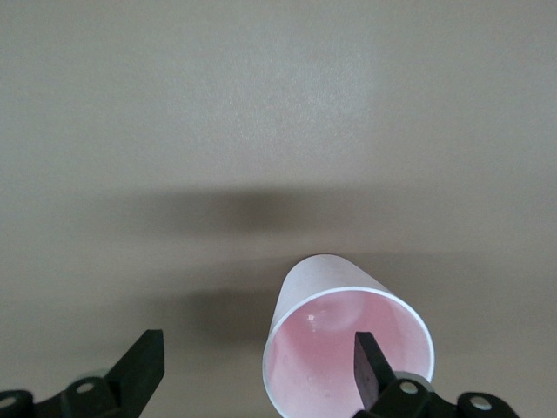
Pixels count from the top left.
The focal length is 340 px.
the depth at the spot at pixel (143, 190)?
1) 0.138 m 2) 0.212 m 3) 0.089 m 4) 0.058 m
2
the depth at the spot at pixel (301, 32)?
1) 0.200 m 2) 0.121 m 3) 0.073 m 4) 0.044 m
1
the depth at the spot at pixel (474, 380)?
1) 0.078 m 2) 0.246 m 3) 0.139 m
2
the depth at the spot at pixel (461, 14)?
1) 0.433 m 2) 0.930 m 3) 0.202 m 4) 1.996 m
3
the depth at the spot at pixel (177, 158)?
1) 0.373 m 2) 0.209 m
2
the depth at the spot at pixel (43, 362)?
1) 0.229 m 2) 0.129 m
1
